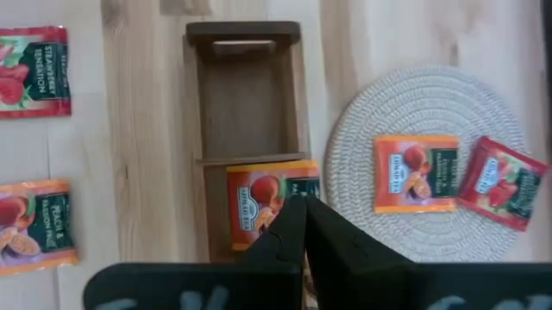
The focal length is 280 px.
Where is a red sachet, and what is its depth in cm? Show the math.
Location: (501, 183)
Edge pixels: (487, 216), (516, 152)
Apparent size = √((516 - 487)² + (216 - 152)²) = 70 px
Actual size ≈ 6.4 cm
Distance from the camera = focal length · actual size / apparent size = 280 · 6.4 / 70 = 25.6 cm
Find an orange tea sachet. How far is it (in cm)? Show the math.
Location: (417, 158)
Edge pixels: (416, 136), (416, 211)
Apparent size = 211 - 136 = 75 px
Actual size ≈ 6.4 cm
Distance from the camera = focal length · actual size / apparent size = 280 · 6.4 / 75 = 23.9 cm
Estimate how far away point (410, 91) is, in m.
0.245
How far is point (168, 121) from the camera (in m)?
0.221
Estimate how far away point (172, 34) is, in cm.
22.2
